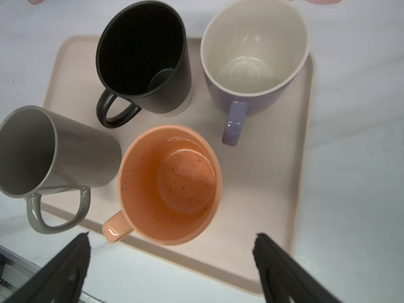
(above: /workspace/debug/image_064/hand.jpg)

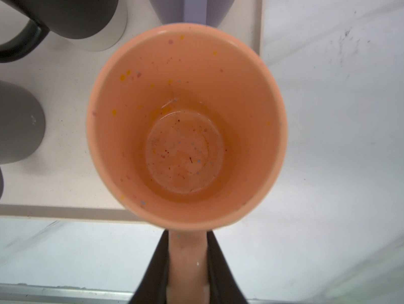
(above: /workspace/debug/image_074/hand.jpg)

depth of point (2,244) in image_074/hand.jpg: 17.3 cm.
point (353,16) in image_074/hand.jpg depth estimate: 18.8 cm.
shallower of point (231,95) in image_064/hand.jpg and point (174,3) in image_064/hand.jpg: Point (231,95) in image_064/hand.jpg.
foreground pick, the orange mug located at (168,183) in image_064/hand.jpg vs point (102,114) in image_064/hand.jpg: Point (102,114) in image_064/hand.jpg.
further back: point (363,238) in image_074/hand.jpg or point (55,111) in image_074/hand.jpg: Point (363,238) in image_074/hand.jpg.
